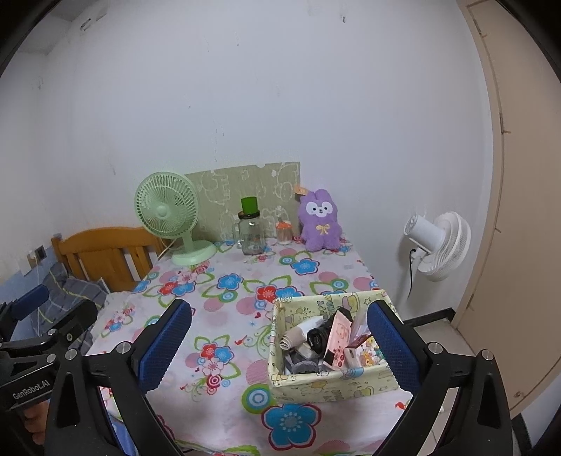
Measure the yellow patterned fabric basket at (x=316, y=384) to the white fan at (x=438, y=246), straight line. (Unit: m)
0.716 meters
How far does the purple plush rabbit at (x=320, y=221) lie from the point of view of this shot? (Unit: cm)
69.6 centimeters
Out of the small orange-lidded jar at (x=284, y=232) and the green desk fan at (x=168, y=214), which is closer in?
the green desk fan
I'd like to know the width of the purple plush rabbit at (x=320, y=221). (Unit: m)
0.129 meters
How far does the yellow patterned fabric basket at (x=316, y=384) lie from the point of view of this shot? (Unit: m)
0.217 meters
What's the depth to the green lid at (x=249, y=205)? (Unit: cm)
66.4 centimeters
